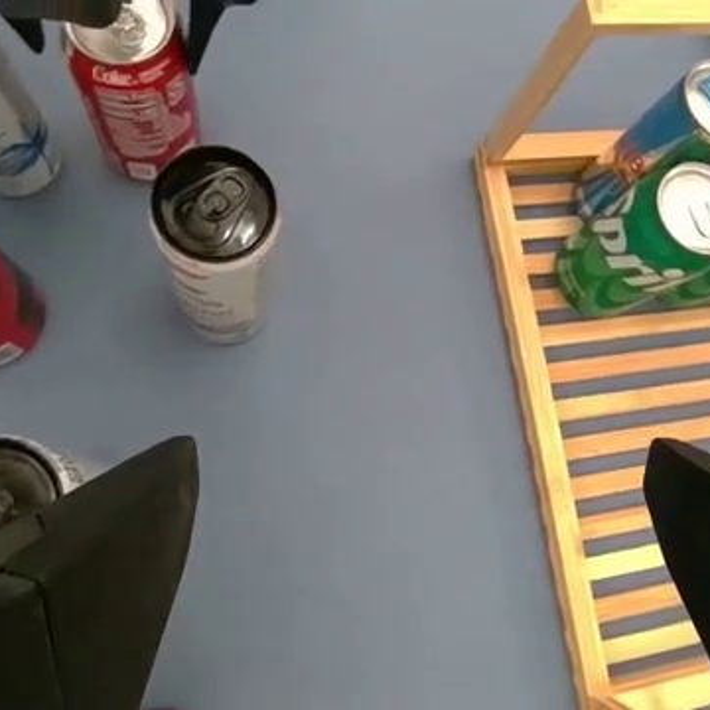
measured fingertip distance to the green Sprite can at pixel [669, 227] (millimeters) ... 296
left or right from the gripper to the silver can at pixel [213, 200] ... left
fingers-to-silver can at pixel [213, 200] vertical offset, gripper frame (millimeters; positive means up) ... 23
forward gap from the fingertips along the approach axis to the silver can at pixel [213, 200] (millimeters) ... 187
